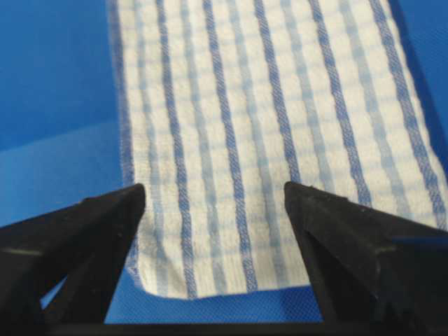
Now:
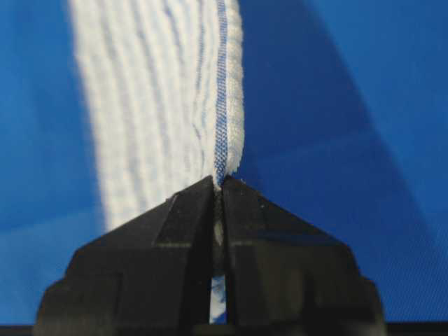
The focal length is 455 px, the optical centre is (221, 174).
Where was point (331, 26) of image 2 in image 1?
out of view
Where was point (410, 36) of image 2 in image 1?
out of view
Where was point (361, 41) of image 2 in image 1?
out of view
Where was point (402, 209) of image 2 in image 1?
out of view
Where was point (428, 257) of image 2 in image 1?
out of view
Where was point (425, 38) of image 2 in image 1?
out of view
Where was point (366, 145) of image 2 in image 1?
out of view
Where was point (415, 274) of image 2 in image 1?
out of view
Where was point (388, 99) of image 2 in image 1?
out of view
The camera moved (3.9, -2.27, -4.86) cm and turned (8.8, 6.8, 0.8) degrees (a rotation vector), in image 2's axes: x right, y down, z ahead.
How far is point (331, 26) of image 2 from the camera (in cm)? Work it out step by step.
Same point in image 1: out of view, so can't triangulate
Estimated depth ~ 30.0 cm
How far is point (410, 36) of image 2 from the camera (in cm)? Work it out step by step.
Same point in image 1: out of view, so can't triangulate
Estimated depth ~ 28.7 cm
